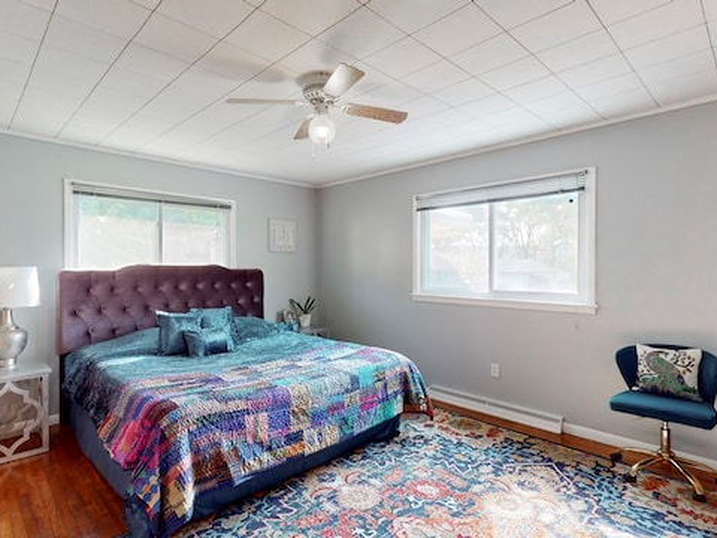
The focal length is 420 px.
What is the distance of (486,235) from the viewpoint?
4.11 meters

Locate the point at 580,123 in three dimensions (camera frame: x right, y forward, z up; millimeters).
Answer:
(1672, 3324, 1110)

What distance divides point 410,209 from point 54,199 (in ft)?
11.1

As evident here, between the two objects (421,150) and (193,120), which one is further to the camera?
(421,150)

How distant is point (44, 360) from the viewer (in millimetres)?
3268

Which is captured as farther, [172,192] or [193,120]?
[172,192]

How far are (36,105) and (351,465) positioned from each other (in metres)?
3.22

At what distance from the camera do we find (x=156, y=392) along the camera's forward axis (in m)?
2.26

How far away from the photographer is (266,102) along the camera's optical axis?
7.10 ft

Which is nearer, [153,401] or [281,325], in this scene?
[153,401]

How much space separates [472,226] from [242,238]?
2.51 metres

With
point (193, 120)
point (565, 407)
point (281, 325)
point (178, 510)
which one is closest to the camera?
point (178, 510)

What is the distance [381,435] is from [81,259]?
9.94 feet

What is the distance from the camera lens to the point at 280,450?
2.37 metres

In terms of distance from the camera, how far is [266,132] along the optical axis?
10.7 feet

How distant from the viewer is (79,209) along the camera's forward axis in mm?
3550

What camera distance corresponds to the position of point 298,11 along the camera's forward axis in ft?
5.64

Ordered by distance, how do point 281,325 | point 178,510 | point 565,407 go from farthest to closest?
point 281,325 → point 565,407 → point 178,510

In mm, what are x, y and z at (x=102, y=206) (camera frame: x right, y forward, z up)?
(-2396, 3686, 579)

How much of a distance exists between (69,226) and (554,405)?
441 centimetres

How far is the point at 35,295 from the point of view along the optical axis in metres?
2.92

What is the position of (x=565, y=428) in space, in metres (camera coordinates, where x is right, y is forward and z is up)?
(1.66, 3.52, -1.29)

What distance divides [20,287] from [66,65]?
67.0 inches
